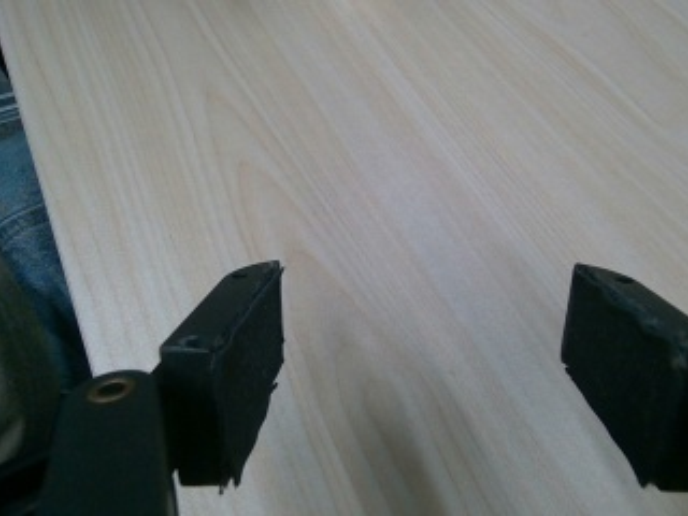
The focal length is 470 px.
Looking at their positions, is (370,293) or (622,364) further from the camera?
(370,293)

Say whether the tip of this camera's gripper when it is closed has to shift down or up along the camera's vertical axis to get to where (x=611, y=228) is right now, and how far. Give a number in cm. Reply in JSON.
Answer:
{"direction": "up", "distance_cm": 1.9}

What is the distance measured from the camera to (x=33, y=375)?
230 mm

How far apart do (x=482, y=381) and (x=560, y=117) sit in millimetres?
119

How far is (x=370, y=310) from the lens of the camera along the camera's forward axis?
0.151 m

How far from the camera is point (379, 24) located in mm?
218

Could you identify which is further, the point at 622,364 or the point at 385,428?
the point at 385,428

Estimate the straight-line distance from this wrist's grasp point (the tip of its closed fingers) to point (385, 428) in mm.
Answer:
47

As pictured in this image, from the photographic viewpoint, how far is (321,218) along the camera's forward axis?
0.168 m

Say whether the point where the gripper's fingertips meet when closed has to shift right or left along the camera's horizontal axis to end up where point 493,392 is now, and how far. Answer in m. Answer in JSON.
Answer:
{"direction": "right", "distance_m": 0.028}

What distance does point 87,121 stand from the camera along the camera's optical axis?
0.630 feet

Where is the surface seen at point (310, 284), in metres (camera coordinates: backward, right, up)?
(-0.156, -0.011, -0.009)

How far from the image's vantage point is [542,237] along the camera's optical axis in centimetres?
16.2

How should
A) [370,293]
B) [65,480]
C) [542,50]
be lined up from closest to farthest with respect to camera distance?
[65,480] < [370,293] < [542,50]

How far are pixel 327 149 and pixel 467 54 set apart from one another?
0.273 feet

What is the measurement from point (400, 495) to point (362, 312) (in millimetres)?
54

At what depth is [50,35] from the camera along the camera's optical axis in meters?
0.216

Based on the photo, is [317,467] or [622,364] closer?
[622,364]

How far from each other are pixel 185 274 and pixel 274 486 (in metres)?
0.073

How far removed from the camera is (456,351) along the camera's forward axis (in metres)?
0.144

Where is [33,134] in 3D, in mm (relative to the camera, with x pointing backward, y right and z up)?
(-190, -121, 48)

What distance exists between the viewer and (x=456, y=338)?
5.73 inches

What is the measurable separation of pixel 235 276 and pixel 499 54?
17.4 cm

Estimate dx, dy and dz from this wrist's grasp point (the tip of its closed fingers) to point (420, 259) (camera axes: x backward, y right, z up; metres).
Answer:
(-0.048, 0.009, 0.008)

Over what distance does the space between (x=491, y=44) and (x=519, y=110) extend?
4.2 centimetres

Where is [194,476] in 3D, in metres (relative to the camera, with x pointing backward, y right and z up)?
(-0.073, -0.023, -0.033)

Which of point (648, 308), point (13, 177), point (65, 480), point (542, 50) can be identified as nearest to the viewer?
point (65, 480)
